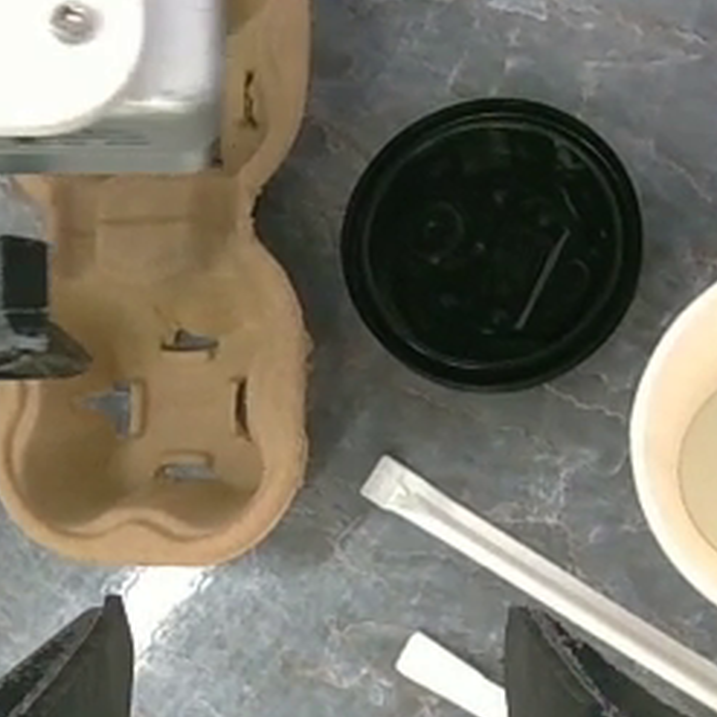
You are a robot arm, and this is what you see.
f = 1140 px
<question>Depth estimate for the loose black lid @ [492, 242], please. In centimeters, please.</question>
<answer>Around 35.8 cm.</answer>
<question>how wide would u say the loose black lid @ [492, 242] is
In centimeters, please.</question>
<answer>Maybe 9.1 cm.</answer>
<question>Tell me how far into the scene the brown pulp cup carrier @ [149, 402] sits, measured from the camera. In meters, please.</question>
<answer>0.397 m.</answer>
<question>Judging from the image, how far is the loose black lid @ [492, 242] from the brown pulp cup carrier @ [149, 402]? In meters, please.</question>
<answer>roughly 0.130 m</answer>
